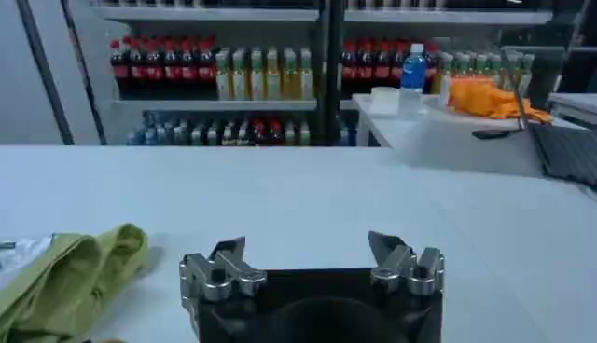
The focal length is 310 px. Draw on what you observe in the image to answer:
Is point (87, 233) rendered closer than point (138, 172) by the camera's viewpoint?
Yes

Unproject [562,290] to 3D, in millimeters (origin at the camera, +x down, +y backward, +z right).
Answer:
(120, -327, 278)

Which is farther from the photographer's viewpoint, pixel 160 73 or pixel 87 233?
pixel 160 73

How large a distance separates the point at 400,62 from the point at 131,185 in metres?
1.191

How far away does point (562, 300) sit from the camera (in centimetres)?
31.4

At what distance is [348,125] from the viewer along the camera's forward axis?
1429mm

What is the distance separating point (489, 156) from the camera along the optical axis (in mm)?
663

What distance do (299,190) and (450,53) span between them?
1.210 meters

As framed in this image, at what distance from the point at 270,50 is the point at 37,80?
153.8cm

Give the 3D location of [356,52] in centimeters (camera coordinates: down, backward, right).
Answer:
(-53.6, -132.3, 23.4)

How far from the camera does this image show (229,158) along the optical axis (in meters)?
0.631

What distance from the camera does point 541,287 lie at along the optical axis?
0.329 meters

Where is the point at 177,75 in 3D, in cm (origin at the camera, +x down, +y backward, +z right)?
(-43.2, -129.7, -52.5)

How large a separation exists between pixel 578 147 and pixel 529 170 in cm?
19.1

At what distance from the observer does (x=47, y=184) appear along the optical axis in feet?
1.716

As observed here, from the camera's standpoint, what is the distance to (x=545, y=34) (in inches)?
52.62

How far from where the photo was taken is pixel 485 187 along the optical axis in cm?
53.3

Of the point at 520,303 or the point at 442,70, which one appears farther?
the point at 442,70

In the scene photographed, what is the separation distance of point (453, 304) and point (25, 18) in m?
2.419

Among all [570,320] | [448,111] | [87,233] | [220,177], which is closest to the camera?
[570,320]

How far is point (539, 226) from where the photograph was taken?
43.3cm

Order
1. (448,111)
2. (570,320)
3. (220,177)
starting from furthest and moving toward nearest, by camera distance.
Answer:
(448,111) → (220,177) → (570,320)

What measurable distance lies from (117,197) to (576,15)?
1693mm
